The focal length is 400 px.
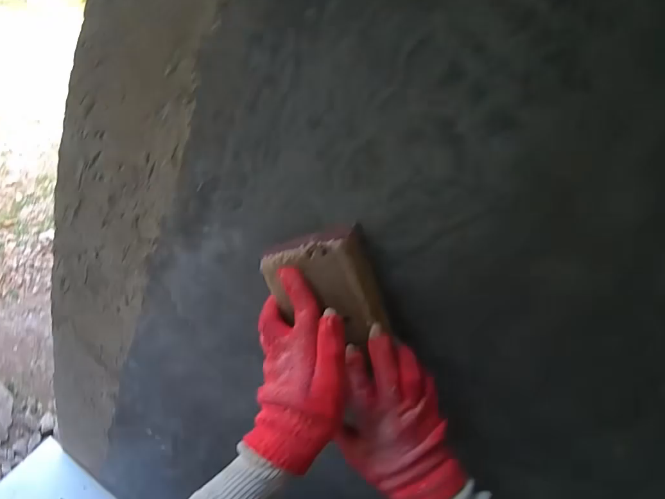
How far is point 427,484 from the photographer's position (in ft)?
0.979

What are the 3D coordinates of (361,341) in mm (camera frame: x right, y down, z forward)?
(28, 82, 350)

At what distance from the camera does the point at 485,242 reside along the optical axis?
1.087 feet

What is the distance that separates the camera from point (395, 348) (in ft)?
1.135

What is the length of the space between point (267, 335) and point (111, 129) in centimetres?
30.0

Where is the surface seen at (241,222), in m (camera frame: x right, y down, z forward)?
(-0.093, -0.028, 0.398)

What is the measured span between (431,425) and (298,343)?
0.147 m

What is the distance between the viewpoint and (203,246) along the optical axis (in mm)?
431

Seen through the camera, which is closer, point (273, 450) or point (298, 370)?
point (273, 450)

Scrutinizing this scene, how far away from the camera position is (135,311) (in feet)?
1.757

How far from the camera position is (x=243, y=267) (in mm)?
422

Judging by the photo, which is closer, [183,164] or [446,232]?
[446,232]

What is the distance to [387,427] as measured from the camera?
0.324m

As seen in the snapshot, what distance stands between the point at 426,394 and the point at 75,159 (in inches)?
19.91

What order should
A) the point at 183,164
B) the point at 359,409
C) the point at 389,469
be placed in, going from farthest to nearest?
the point at 183,164 → the point at 359,409 → the point at 389,469

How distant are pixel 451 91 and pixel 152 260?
0.405 meters

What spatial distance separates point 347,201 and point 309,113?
0.276ft

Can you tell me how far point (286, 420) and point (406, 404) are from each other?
4.28 inches

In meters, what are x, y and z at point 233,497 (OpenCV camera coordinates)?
(-0.071, 0.200, 0.265)

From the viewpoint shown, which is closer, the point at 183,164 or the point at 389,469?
the point at 389,469

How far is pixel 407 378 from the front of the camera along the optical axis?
0.335 m

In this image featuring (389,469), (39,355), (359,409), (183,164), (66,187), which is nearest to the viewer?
(389,469)

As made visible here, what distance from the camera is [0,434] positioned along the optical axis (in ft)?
3.689
